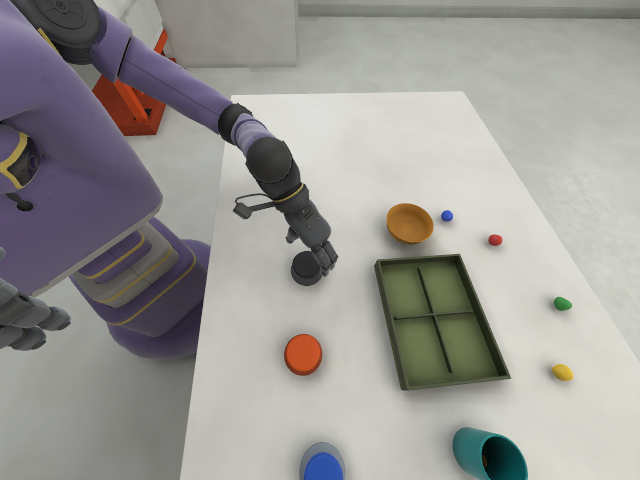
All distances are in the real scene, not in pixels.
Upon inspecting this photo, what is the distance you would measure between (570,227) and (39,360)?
302.8cm

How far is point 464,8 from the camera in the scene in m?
3.218

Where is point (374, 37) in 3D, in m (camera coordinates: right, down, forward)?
(0.623, -2.315, 2.923)

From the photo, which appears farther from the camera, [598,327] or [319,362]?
[598,327]

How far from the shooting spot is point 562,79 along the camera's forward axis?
2613 millimetres

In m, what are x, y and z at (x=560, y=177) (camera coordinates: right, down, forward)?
(1.785, -0.464, 1.898)

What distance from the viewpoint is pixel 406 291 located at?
0.575 metres

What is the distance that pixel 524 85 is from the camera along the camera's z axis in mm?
2527

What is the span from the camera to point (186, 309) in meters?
1.083

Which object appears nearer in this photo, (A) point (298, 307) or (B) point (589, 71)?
(A) point (298, 307)

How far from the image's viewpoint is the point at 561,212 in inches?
68.08

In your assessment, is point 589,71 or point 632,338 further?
point 589,71

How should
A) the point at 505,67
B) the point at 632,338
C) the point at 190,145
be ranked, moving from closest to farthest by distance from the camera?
the point at 632,338
the point at 190,145
the point at 505,67

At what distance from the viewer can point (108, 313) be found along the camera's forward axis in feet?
2.724

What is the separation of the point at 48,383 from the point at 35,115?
1352mm

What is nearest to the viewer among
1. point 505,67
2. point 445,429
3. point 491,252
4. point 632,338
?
point 445,429

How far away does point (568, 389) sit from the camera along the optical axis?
19.59 inches

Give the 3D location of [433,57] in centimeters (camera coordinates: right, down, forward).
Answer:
(121.7, -195.6, 274.1)

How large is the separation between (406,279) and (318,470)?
385 mm

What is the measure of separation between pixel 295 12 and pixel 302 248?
2.487 metres

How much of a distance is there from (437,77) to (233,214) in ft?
9.173

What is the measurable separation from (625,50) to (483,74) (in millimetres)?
2038

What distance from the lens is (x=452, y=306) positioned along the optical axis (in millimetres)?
562
